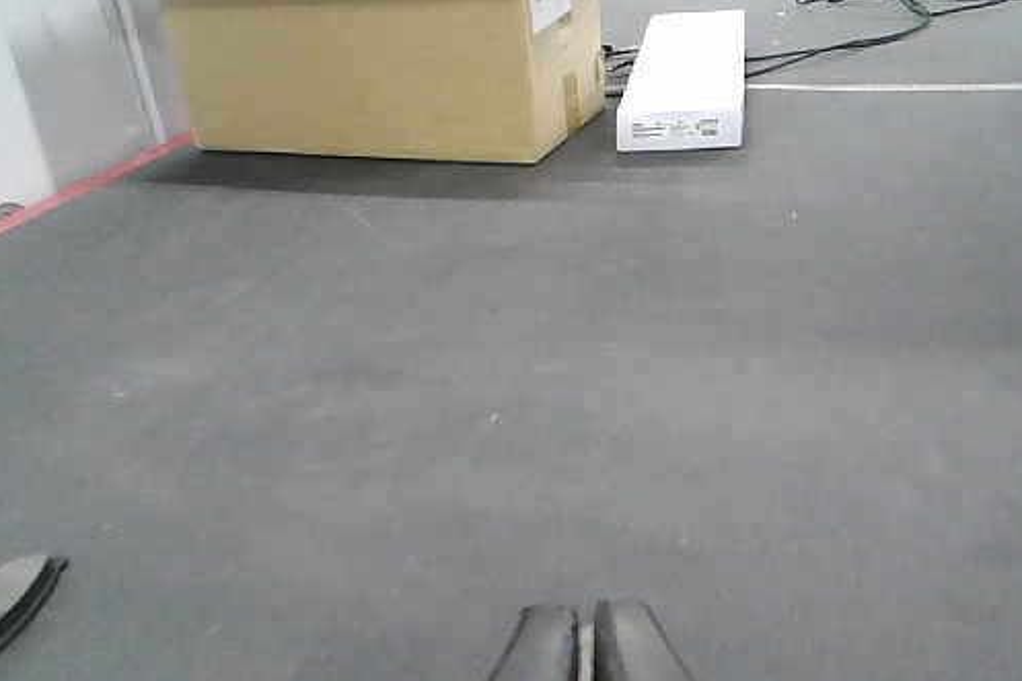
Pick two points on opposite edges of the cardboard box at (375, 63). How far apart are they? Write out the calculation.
Real span ≈ 51.3 cm
Edges: (175, 63), (603, 63)
Span in the image = 603 - 175 = 428 px
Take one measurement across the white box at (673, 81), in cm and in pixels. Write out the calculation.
Real span ≈ 13.8 cm
Edges: (628, 83), (743, 80)
Span in the image = sqrt((743 - 628)^2 + (83 - 80)^2) = 115 px
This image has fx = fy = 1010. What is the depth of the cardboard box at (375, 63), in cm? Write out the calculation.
Depth = focal length * real span / span in the image = 1010 * 51.3 / 428 = 121.1 cm
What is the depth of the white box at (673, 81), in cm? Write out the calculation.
Depth = focal length * real span / span in the image = 1010 * 13.8 / 115 = 121.2 cm
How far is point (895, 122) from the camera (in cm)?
117.5
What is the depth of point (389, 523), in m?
0.570
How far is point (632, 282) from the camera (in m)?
0.836
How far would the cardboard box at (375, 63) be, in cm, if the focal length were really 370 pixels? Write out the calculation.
Depth = focal length * real span / span in the image = 370 * 51.3 / 428 = 44.3 cm
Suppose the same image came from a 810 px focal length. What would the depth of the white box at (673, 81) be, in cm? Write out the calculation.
Depth = focal length * real span / span in the image = 810 * 13.8 / 115 = 97.2 cm
